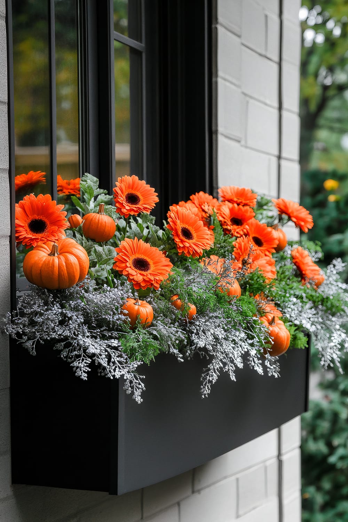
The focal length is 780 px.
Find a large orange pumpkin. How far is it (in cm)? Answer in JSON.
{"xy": [56, 265], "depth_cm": 136.6}
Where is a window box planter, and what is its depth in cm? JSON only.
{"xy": [133, 430], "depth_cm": 138.6}
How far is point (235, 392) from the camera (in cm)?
161.1
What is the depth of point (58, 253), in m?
1.398
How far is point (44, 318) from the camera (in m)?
1.375
